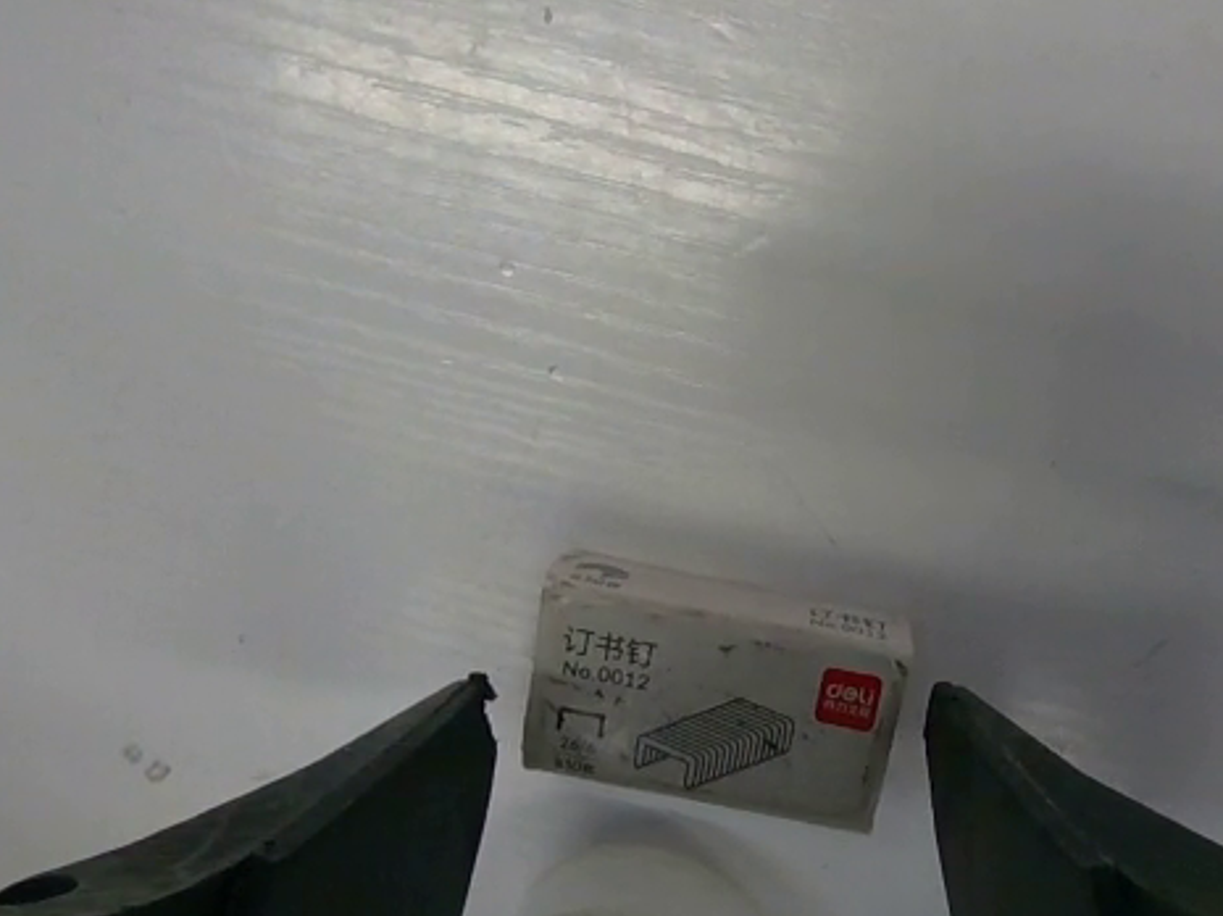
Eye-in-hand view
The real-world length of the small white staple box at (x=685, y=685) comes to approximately 0.052 m.
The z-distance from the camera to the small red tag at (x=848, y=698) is 0.146 m.
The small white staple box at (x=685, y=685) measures 0.032 m across.
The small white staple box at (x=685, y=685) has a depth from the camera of 0.147 m.
